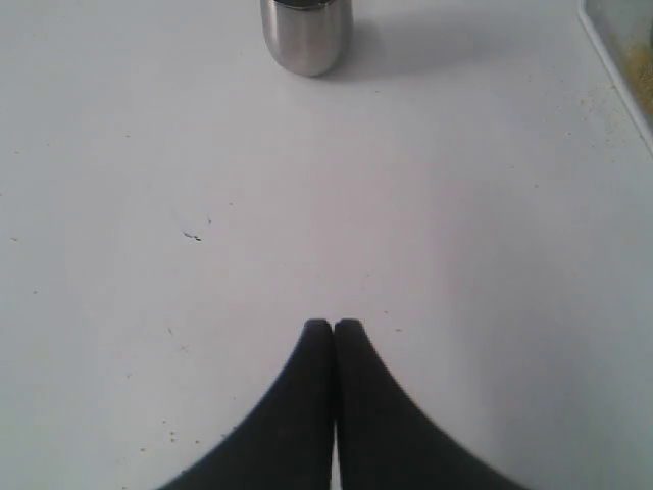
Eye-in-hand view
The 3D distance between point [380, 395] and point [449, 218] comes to 30 cm.
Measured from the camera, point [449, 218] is 37 cm away.
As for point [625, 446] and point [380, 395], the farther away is point [625, 446].
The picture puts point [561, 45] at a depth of 44 cm.
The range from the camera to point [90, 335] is 33 cm.
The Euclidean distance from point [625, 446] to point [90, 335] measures 34 cm.
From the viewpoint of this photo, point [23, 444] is 30 cm away.
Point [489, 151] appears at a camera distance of 39 cm.
